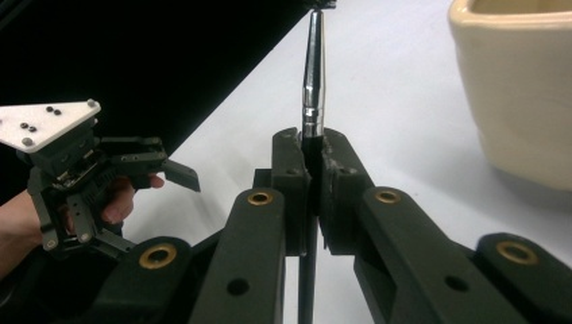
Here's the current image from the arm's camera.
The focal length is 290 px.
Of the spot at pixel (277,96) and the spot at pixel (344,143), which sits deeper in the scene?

The spot at pixel (277,96) is further away.

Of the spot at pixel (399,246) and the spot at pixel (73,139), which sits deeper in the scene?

The spot at pixel (73,139) is further away.

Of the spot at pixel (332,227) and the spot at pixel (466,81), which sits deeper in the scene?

The spot at pixel (466,81) is further away.

